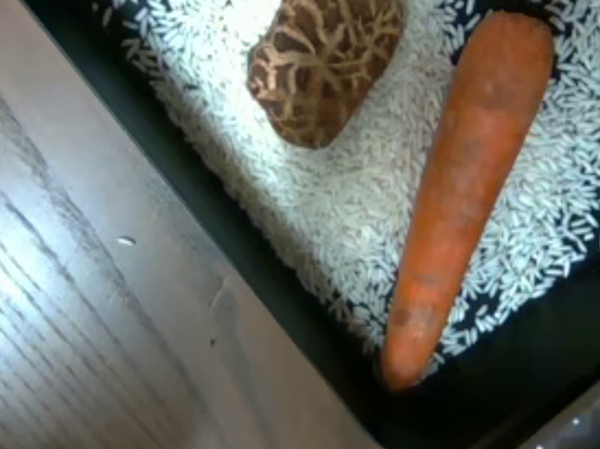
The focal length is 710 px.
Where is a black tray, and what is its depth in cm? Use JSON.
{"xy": [504, 386], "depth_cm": 26.1}
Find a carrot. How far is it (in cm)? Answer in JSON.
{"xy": [504, 62], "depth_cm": 22.1}
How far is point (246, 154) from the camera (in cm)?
25.3
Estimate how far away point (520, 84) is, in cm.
22.2
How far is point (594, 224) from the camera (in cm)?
26.1
